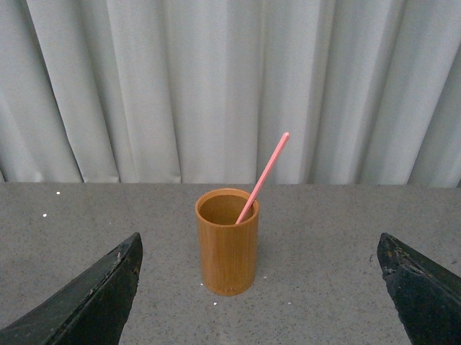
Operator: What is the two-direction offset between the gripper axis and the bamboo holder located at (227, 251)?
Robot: 13 millimetres left, 190 millimetres down
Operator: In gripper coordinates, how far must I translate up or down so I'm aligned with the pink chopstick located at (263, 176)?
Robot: 116 millimetres down
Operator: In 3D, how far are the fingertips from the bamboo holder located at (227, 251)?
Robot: about 266 millimetres
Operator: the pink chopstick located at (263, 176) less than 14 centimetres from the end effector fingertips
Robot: no
